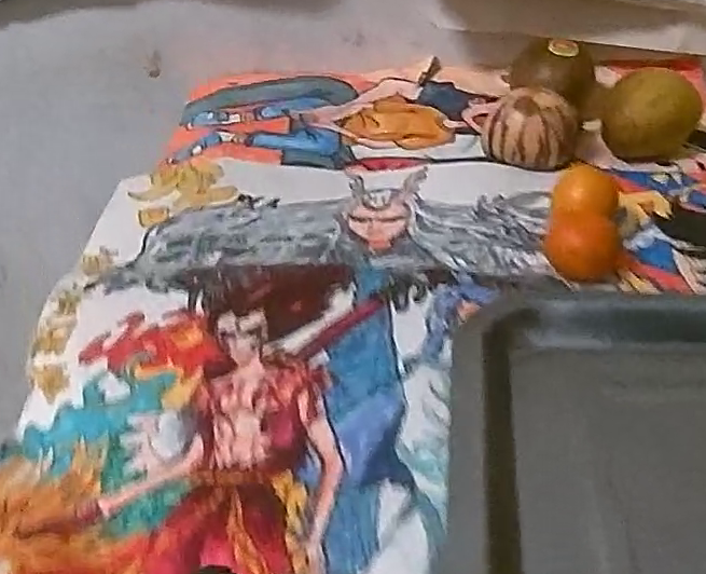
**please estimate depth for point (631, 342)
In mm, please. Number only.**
300

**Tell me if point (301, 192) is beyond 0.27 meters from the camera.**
yes

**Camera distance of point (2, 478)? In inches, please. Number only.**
10.3

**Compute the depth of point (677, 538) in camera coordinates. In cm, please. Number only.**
21.8

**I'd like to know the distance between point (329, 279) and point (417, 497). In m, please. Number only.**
0.120

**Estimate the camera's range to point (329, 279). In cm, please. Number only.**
34.2

